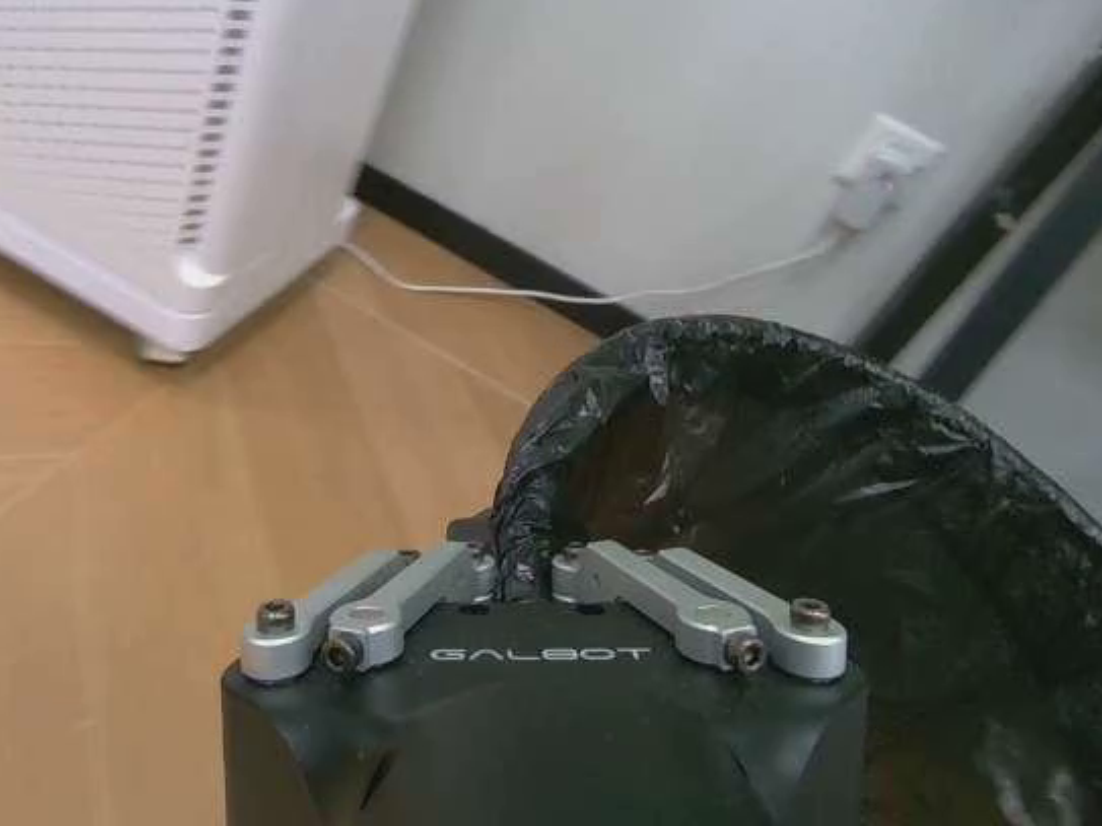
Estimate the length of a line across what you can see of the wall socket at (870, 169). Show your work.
Physical size ≈ 7.6 cm
Opposite edges: (850, 154), (904, 193)
Size in the image = √((904 − 850)² + (193 − 154)²) = 67 px
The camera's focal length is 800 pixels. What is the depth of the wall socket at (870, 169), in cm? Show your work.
Depth = focal length × physical size ÷ size in the image = 800 × 7.6 ÷ 67 = 90.7 cm
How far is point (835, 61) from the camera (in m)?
0.906
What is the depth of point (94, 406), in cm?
71.7
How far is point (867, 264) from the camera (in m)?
0.991
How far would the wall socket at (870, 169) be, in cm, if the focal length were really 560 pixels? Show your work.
Depth = focal length × physical size ÷ size in the image = 560 × 7.6 ÷ 67 = 63.5 cm
